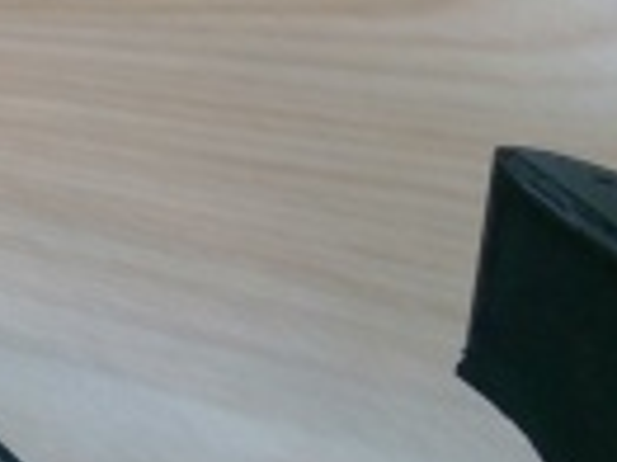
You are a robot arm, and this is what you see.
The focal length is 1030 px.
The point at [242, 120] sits 7.8 inches from the camera.
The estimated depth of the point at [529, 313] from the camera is 3.8 inches.
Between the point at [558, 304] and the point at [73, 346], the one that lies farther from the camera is the point at [73, 346].
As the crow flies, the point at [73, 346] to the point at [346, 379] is 1.8 inches.
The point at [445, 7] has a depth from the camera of 8.3 inches.
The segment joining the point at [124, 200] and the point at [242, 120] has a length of 1.1 inches.
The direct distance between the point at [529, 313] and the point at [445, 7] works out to 4.9 inches.
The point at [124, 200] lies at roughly 7.5 inches from the camera.
